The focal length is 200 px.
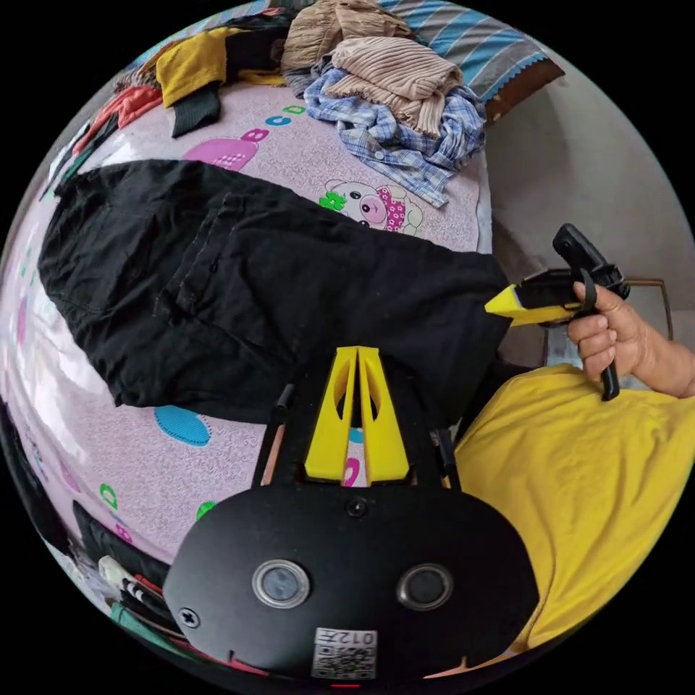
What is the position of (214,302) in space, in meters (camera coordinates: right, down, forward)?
(-0.110, -0.041, 0.141)

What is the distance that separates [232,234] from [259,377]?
130 millimetres

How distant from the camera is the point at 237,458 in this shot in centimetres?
15.6

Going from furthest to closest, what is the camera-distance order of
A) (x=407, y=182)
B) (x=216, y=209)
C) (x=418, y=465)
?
1. (x=407, y=182)
2. (x=216, y=209)
3. (x=418, y=465)

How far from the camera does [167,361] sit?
12.9 centimetres

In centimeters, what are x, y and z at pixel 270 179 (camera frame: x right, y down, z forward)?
(-8.8, -19.3, 16.6)

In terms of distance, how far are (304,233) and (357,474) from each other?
0.234 m

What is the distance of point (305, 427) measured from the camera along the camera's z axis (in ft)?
0.248

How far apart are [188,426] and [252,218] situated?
195mm

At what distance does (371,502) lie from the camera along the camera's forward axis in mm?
48

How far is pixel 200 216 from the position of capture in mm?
137

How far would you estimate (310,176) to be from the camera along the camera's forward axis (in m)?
0.178

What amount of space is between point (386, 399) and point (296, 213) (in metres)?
0.167

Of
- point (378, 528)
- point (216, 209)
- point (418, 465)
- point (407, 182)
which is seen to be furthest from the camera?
point (407, 182)

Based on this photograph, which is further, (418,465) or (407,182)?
(407,182)

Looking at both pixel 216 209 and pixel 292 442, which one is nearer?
pixel 292 442

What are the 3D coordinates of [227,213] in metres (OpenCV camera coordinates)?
(-0.113, -0.129, 0.141)

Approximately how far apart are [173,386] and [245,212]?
0.547 feet

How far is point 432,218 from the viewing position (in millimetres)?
215

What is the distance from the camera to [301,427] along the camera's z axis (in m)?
0.075

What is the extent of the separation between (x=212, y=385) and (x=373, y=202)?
0.250 metres

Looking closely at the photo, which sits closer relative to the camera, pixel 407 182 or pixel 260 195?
pixel 260 195

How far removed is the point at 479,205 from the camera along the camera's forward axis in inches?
9.83
